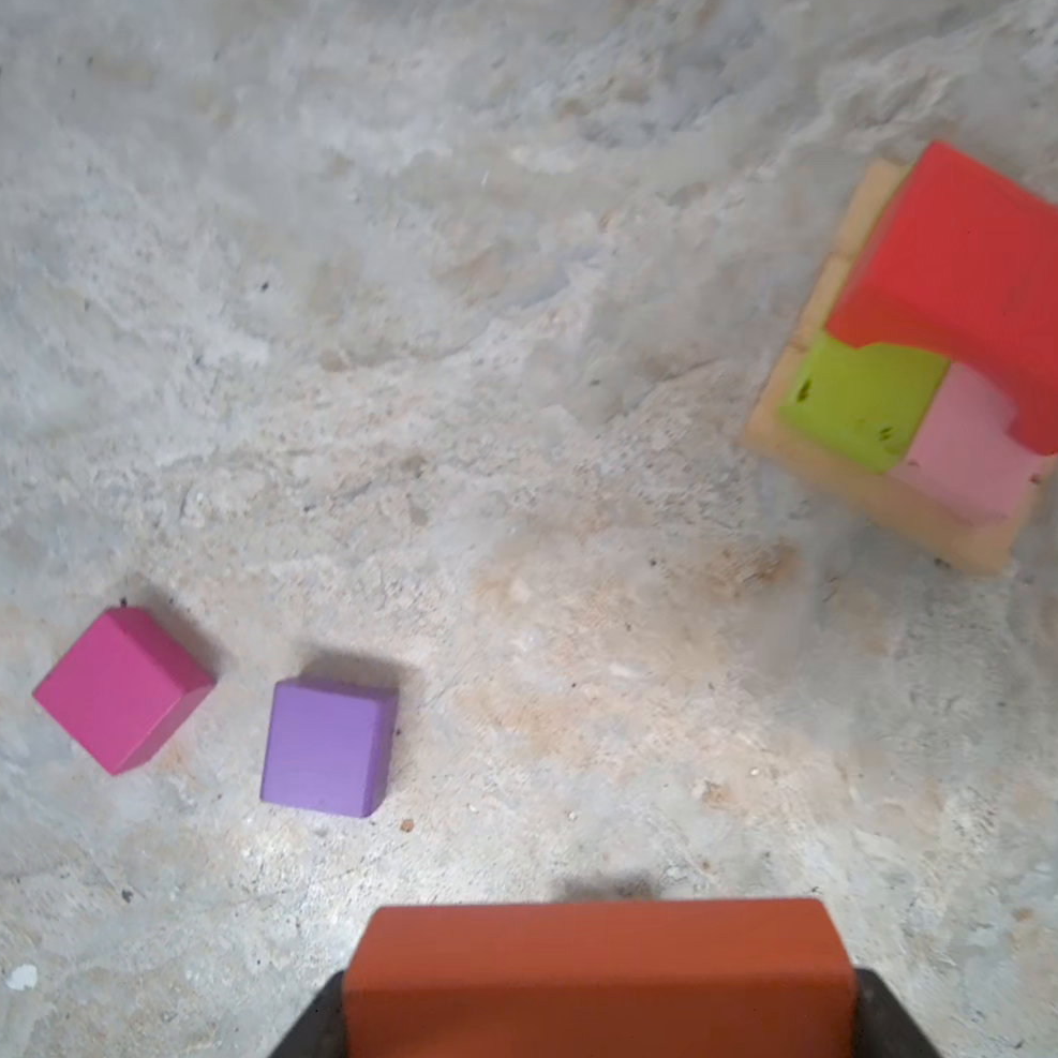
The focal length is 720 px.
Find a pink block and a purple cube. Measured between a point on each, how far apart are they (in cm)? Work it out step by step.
Pink block: pixel (123, 688), depth ≈ 18.9 cm
Purple cube: pixel (331, 719), depth ≈ 18.9 cm
Difference across the image ≈ 5.5 cm
Depth difference = 18.9 - 18.9 = 0.0 cm
Distance = sqrt(difference across the image^2 + depth difference^2) = sqrt(5.5^2 + 0.0^2) = 5.5 cm
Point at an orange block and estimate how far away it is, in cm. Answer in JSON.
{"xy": [616, 1045], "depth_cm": 7.4}
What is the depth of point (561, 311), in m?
0.20
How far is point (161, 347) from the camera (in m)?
0.20
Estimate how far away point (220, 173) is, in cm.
20.0
